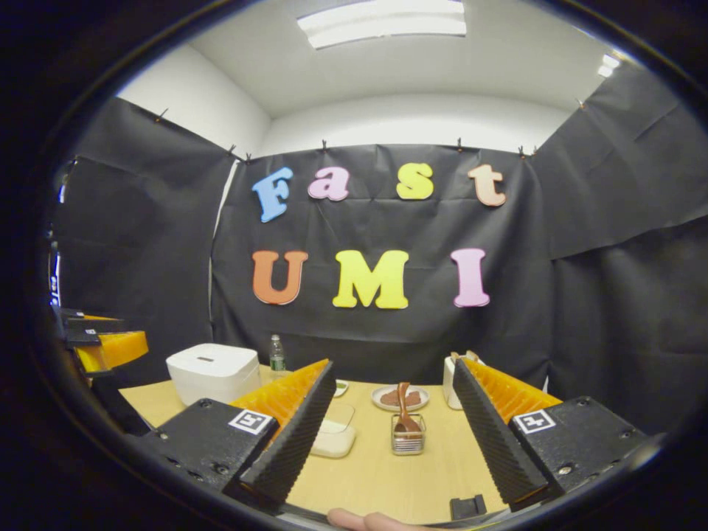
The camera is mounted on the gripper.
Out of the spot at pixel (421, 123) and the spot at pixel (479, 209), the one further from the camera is the spot at pixel (421, 123).
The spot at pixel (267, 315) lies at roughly one thousand one hundred forty-eight millimetres from the camera.
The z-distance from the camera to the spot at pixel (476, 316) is nine hundred forty-three millimetres.
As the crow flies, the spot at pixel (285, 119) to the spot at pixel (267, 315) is two thousand two hundred ninety-seven millimetres.
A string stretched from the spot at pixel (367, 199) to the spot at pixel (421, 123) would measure one thousand one hundred twenty-five millimetres.
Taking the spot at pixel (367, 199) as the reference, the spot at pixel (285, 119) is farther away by eight hundred twenty-six millimetres.
